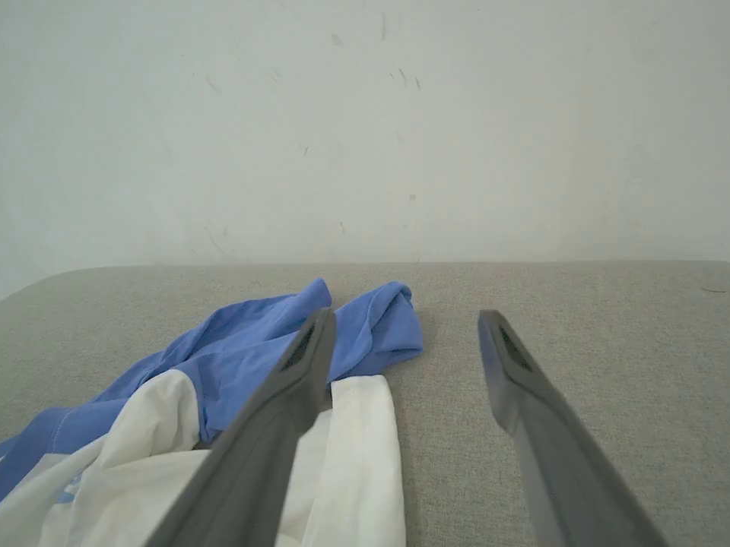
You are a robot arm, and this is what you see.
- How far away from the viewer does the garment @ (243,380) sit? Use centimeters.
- 27.6 centimeters.
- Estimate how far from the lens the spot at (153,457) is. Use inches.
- 9.6 inches.
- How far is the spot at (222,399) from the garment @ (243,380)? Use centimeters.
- 1.9 centimeters.
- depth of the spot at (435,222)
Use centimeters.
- 58.1 centimeters.
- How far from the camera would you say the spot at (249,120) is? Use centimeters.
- 57.9 centimeters.
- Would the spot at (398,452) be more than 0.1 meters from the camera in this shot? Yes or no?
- Yes.
